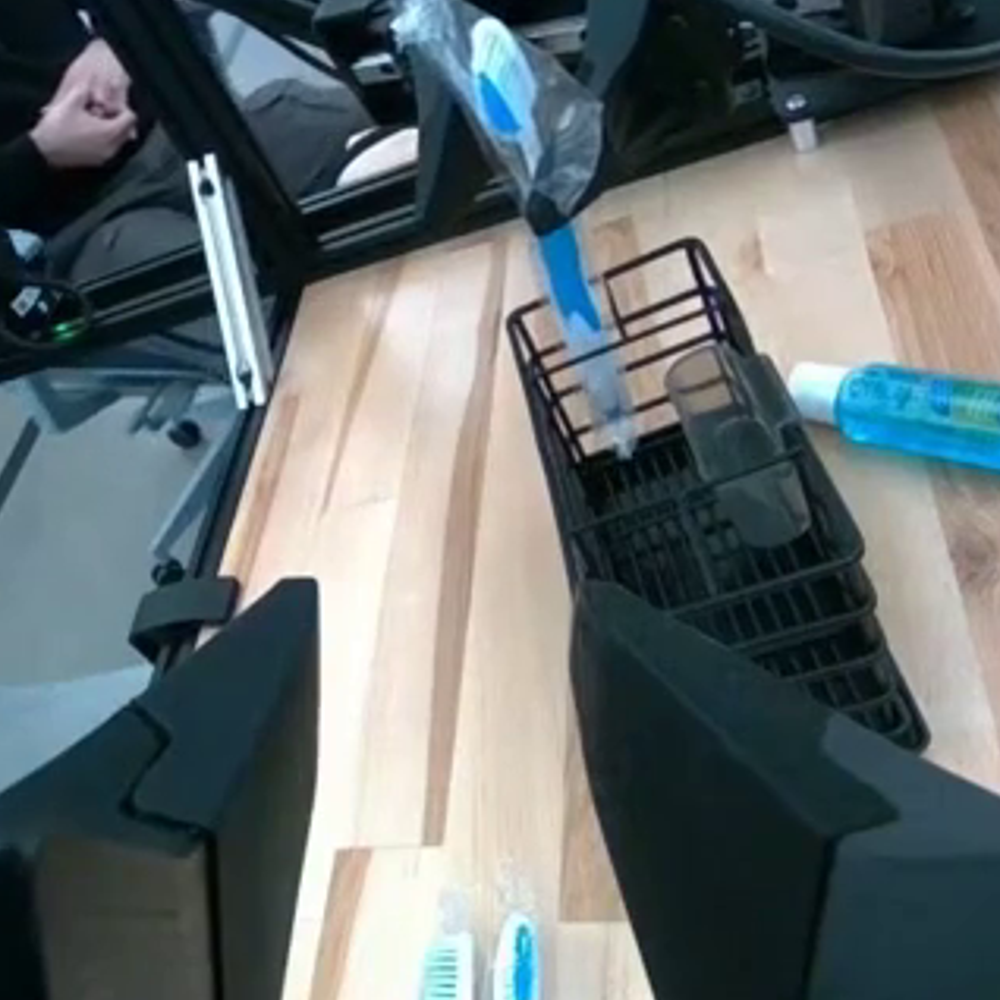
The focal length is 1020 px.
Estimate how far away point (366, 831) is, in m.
0.376
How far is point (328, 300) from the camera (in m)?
0.644
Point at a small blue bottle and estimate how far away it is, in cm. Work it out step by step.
Position in the image: (966, 422)
Endpoints: (919, 454), (931, 377)
Size in the image = √((931 − 919)² + (454 − 377)²) = 78 px
Actual size ≈ 2.9 cm
Depth = focal length × actual size ÷ size in the image = 1020 × 2.9 ÷ 78 = 37.9 cm
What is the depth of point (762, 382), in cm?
30.9
